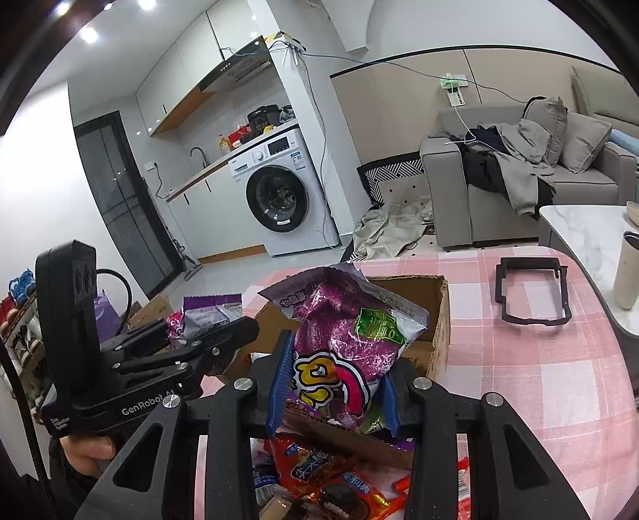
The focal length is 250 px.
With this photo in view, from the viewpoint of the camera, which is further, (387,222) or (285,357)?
(387,222)

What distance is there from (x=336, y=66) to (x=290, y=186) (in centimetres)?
139.0

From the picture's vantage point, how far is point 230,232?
2592 mm

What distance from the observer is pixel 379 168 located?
226.7 centimetres

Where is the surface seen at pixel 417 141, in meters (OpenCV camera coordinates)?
(0.902, -1.132, 1.989)

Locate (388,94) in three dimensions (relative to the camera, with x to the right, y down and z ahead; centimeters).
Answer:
(60.9, -155.1, 183.8)

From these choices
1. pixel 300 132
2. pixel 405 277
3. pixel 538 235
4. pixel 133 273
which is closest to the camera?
pixel 405 277

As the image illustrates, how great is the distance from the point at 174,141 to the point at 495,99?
12.469ft

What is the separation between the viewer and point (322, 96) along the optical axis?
5.880ft

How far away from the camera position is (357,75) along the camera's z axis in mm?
1827

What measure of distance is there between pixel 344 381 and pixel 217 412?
5.2cm

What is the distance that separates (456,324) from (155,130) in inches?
143.55

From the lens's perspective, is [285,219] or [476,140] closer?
[476,140]

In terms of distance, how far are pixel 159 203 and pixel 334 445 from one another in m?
3.364

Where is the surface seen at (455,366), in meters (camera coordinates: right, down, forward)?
(0.172, 0.133, 0.255)

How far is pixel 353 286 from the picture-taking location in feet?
0.376

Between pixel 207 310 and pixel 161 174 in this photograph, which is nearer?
pixel 207 310

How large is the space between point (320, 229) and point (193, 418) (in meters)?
2.085

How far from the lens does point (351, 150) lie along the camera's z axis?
2189 millimetres

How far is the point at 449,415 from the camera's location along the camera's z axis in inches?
2.18

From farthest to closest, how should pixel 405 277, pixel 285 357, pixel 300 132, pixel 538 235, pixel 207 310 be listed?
pixel 300 132
pixel 538 235
pixel 405 277
pixel 207 310
pixel 285 357

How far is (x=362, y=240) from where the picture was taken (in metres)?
1.894

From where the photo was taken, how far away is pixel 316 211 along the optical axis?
2.049 meters
